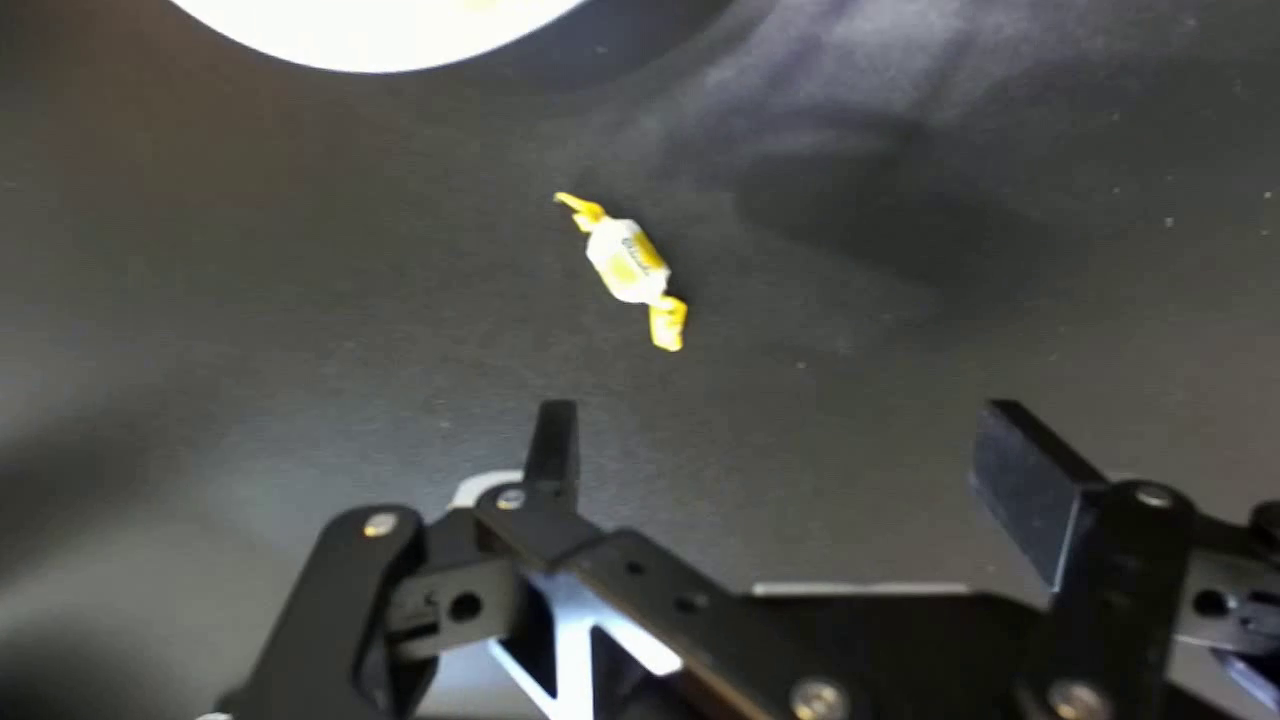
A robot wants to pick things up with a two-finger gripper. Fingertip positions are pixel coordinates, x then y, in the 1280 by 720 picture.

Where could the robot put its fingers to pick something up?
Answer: [[590, 296], [687, 229]]

